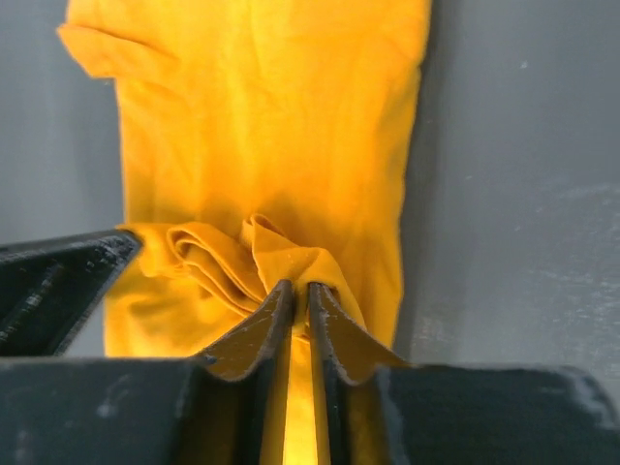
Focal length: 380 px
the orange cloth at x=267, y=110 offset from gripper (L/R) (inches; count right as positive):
-0.6
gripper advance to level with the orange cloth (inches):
3.2
